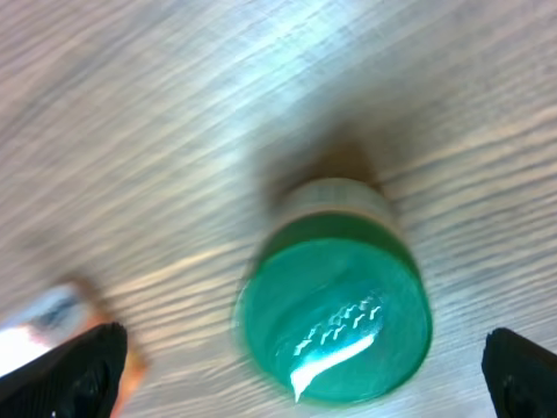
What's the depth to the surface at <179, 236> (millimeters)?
I'd say 217mm.
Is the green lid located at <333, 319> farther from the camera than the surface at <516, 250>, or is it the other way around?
The surface at <516, 250> is more distant.
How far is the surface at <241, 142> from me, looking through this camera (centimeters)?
Looks like 19.4cm.
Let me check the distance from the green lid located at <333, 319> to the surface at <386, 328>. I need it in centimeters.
I get 1.7cm.
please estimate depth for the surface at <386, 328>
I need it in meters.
Somewhere near 0.116m.
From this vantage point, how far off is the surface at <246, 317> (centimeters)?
I'd estimate 12.5cm.
